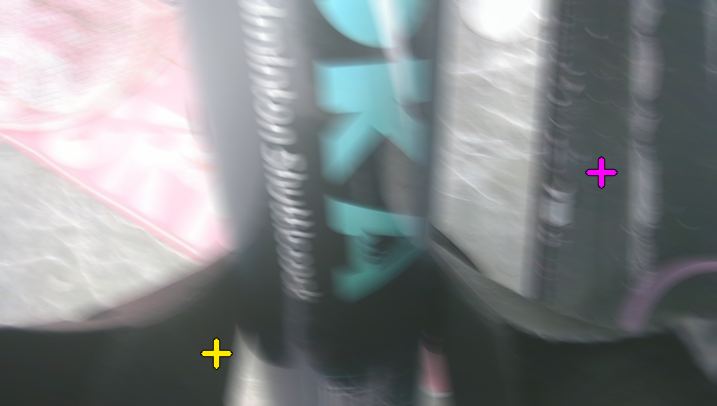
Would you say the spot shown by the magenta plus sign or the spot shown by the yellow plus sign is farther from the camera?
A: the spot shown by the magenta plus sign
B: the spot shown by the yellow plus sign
A: the spot shown by the magenta plus sign
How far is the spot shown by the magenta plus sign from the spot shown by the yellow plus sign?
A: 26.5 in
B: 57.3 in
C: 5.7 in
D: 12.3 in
D: 12.3 in
